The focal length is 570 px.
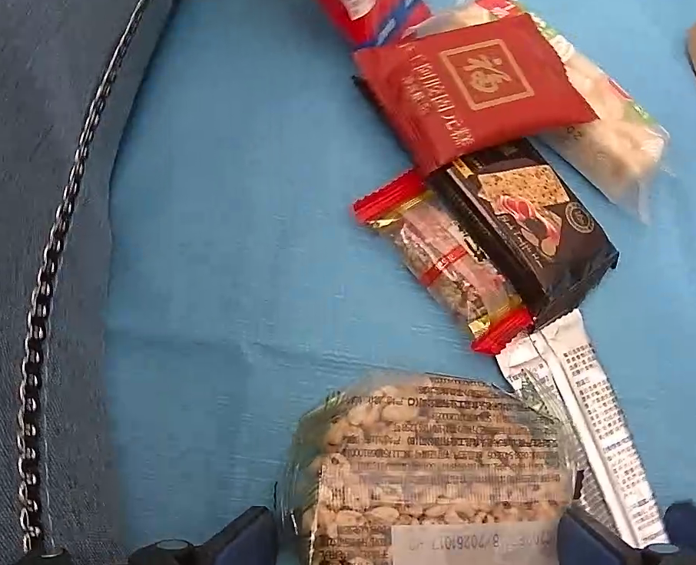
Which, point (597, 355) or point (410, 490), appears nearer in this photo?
point (410, 490)

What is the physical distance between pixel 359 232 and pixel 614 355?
109 millimetres

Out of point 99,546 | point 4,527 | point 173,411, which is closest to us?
point 4,527

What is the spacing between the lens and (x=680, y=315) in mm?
218

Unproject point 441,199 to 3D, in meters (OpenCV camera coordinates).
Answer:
(0.032, -0.029, 0.198)

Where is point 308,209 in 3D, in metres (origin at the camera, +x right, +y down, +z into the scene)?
(-0.014, -0.026, 0.200)

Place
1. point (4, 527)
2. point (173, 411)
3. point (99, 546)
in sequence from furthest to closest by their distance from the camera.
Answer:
point (173, 411), point (99, 546), point (4, 527)

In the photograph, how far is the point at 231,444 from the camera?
0.543ft

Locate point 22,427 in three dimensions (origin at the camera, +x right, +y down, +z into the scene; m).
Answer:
(-0.078, 0.030, 0.116)

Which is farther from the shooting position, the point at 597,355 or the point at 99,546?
the point at 597,355

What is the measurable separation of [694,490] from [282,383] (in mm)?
170

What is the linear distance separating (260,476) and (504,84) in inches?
6.31

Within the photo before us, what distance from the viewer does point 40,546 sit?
10.7 centimetres

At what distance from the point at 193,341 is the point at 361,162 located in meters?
0.089

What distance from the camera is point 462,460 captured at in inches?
4.95

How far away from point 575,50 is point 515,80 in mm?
53

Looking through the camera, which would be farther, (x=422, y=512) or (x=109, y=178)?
(x=109, y=178)

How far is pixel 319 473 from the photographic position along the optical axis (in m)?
0.121

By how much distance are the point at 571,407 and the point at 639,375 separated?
40mm

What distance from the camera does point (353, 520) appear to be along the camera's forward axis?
116mm

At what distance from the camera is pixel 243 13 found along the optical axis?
0.771 ft

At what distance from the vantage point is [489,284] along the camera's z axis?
0.621 feet

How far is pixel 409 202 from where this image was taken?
0.198 meters
